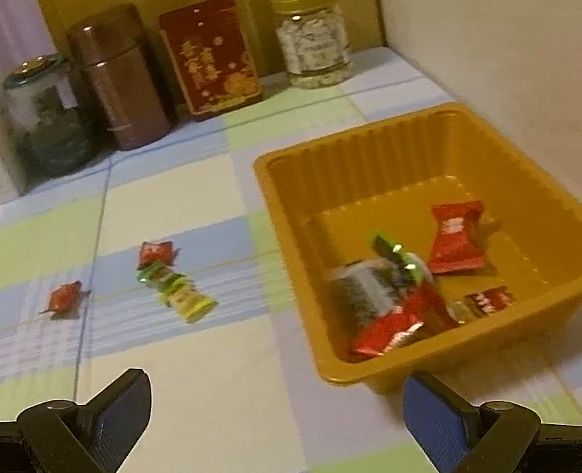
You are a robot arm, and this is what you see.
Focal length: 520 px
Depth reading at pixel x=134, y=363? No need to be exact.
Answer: 41 cm
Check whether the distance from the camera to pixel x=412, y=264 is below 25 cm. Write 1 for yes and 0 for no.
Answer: 0
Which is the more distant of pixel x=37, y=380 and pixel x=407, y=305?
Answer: pixel x=37, y=380
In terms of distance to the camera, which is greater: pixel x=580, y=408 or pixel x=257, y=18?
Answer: pixel x=257, y=18
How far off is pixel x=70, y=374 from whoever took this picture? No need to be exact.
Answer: 41 cm
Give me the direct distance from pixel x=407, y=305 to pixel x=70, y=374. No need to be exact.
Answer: 29 cm
